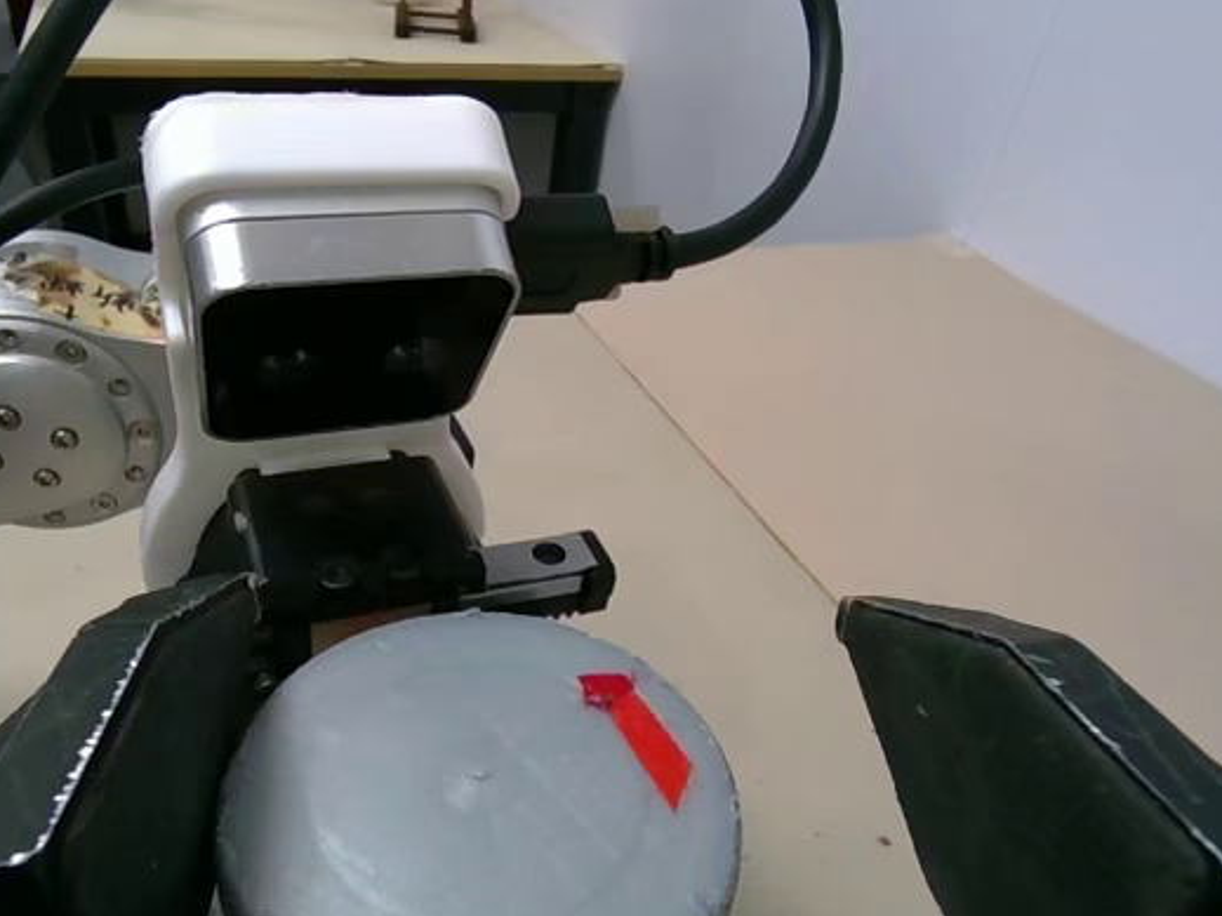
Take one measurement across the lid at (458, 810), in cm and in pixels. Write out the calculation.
Actual span ≈ 4.6 cm
Edge pixels: (230, 774), (739, 856)
Span in pixels = √((739 - 230)² + (856 - 774)²) = 516 px
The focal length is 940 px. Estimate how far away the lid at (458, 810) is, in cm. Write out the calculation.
Distance = focal length × actual span / span in pixels = 940 × 4.6 / 516 = 8.4 cm
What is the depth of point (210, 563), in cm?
16.7
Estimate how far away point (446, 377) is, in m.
0.145
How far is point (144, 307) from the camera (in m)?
0.198
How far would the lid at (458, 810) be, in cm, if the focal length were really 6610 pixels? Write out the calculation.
Distance = focal length × actual span / span in pixels = 6610 × 4.6 / 516 = 58.9 cm
